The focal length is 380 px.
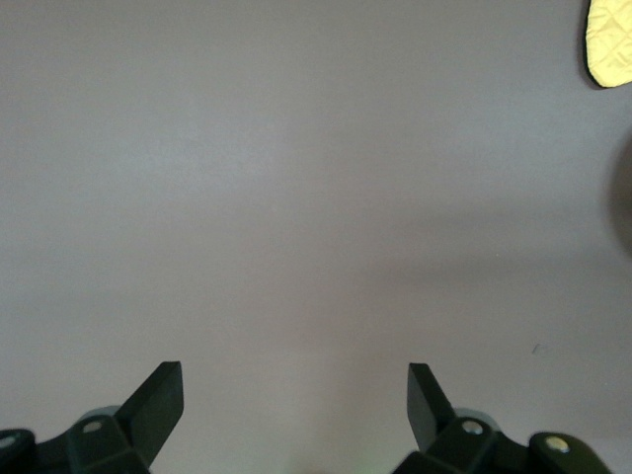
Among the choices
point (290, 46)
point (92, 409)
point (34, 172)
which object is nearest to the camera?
point (290, 46)

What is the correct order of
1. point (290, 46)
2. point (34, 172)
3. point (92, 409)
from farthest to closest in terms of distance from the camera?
point (92, 409) > point (34, 172) > point (290, 46)

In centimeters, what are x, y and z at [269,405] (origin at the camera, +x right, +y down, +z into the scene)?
(-8.8, 28.8, 66.9)

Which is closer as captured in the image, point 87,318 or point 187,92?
point 187,92

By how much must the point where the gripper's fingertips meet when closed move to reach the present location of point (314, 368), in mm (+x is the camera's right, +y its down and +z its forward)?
(2, 157, 492)

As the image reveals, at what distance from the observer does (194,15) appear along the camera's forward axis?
572 mm

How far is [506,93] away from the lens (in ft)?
1.899

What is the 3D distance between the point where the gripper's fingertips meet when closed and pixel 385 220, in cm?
47.3

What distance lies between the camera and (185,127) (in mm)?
598

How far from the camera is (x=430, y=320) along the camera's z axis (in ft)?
2.092

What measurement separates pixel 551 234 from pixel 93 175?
29.32 inches

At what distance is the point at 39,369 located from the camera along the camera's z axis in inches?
26.38

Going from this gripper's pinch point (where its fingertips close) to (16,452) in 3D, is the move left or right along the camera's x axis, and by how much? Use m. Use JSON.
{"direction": "left", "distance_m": 0.064}

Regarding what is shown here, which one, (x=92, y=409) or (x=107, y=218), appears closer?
(x=107, y=218)

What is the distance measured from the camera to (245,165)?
0.604 m

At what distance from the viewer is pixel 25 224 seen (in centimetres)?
62.9

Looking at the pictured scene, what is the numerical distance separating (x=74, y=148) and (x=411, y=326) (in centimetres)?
61.9

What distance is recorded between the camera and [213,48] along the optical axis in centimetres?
57.9

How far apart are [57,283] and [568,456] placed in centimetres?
74.8

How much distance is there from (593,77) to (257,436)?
2.608 feet

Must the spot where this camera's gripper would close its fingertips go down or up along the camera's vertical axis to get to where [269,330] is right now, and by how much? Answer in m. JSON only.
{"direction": "down", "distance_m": 0.088}

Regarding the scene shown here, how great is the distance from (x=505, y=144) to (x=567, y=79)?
130mm

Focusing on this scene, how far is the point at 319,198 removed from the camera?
0.609 metres

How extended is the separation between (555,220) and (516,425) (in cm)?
36.0

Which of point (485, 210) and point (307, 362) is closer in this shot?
point (485, 210)

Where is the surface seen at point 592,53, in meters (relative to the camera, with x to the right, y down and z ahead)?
(0.399, -0.273, 0.553)

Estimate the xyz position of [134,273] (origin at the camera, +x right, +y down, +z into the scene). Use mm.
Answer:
(-308, 53, 638)
